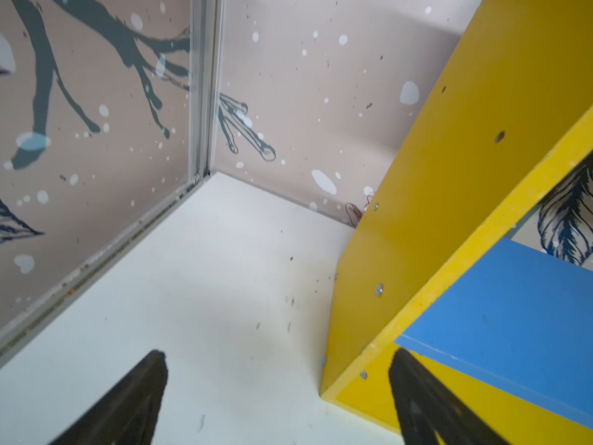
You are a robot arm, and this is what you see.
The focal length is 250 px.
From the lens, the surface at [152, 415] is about 8cm away.
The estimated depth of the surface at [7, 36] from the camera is 19cm.
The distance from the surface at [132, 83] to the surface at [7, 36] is 14cm.
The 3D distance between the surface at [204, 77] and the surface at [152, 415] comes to 49cm.
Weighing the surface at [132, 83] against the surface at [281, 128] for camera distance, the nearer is the surface at [132, 83].
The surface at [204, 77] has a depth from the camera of 44cm.
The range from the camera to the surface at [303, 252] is 43cm.
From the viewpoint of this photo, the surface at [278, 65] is 43cm away.
